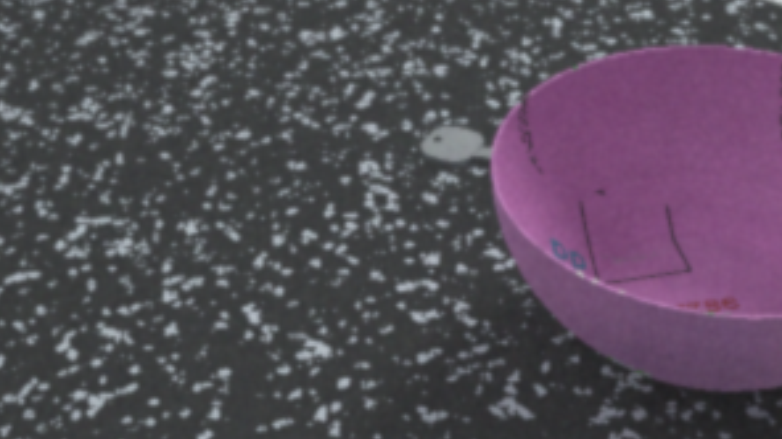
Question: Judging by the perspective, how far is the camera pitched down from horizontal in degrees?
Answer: about 38 deg

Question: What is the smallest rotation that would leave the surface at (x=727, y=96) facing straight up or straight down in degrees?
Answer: about 74 deg

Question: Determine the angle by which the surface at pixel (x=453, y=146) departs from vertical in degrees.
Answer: about 88 deg

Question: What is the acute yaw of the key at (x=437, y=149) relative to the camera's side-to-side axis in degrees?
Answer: about 32 deg

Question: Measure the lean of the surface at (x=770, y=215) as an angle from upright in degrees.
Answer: about 44 deg

